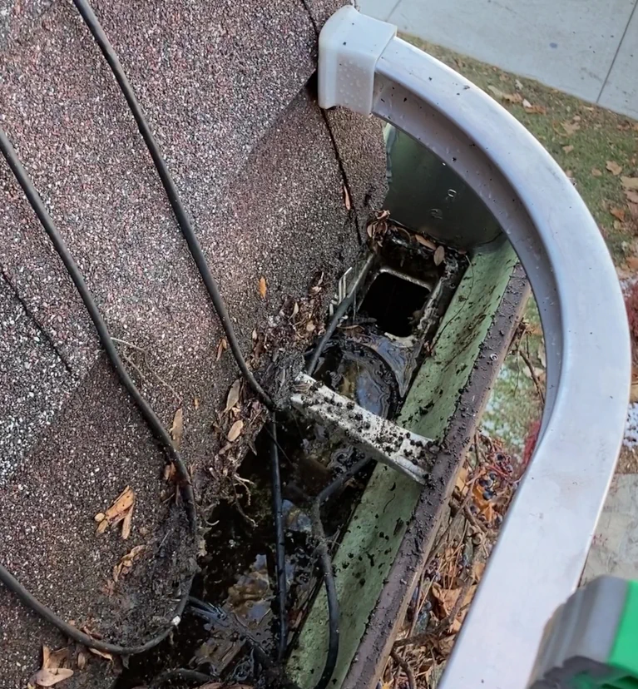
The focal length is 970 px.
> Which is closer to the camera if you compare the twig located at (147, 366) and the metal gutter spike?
twig
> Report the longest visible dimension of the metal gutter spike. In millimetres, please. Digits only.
135
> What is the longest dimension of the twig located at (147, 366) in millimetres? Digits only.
73
